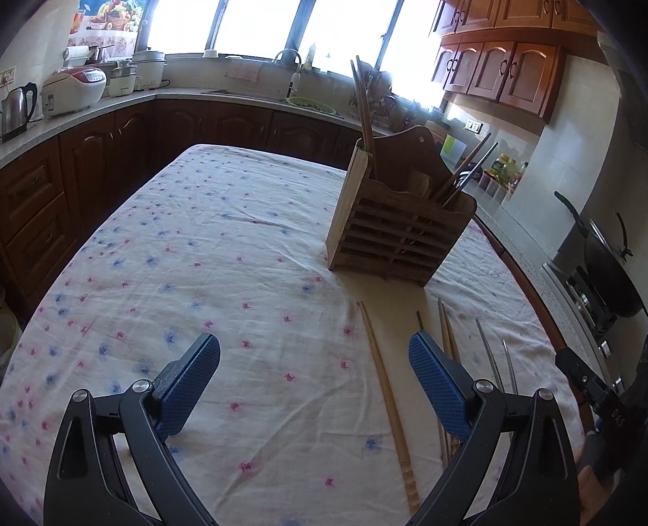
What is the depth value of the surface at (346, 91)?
It's roughly 142.6 centimetres from the lens.
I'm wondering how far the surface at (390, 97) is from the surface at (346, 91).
~32.5 centimetres
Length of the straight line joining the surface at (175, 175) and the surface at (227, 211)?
~15.4 centimetres
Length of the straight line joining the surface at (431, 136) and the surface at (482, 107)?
Estimated: 146.1 centimetres.
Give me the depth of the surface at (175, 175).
I'd estimate 36.8 centimetres.
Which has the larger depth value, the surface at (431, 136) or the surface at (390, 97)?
The surface at (390, 97) is further away.
